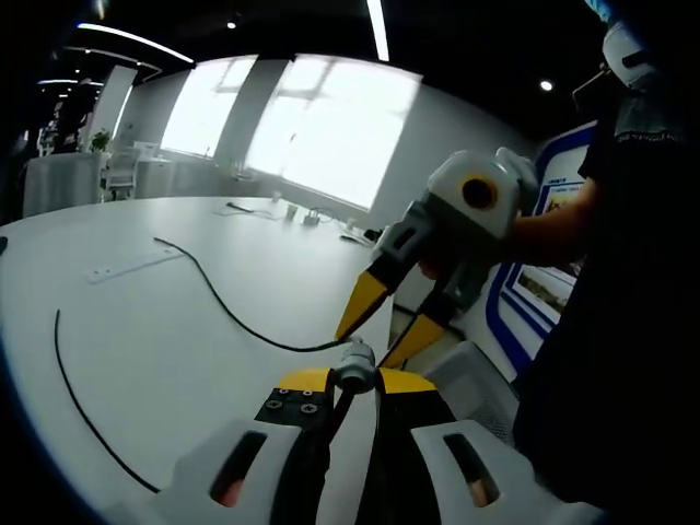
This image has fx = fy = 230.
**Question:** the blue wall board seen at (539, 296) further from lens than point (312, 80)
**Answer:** nope

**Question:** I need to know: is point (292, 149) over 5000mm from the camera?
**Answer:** nope

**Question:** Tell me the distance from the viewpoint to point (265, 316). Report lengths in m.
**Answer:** ~0.440m

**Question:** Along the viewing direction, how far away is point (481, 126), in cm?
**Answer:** ~195.7cm

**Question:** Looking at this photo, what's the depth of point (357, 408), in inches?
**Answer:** ~12.1in

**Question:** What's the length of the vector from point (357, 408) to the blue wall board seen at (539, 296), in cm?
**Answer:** ~179.7cm

